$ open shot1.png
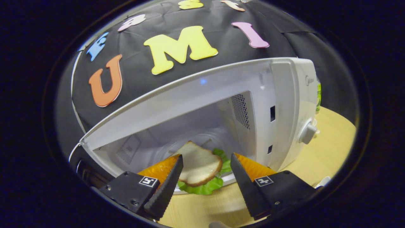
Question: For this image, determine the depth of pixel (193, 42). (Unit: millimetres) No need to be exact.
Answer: 407 millimeters

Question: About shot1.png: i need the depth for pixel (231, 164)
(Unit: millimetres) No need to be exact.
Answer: 135 millimeters

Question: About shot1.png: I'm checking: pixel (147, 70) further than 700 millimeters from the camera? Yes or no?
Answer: no

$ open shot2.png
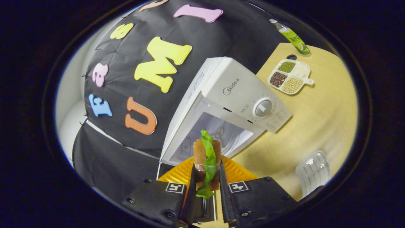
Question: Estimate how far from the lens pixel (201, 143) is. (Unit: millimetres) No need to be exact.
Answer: 125 millimeters

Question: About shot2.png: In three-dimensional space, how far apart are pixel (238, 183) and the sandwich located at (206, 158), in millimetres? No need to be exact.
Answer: 55 millimeters

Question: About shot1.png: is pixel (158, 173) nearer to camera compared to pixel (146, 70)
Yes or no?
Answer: yes

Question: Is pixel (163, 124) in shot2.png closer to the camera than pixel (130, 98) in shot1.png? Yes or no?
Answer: no

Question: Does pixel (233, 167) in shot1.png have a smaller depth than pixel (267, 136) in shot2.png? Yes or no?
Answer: yes

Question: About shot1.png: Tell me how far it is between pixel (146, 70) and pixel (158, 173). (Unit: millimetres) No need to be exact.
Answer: 536 millimeters

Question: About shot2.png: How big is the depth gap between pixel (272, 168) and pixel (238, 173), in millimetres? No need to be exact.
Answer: 108 millimeters

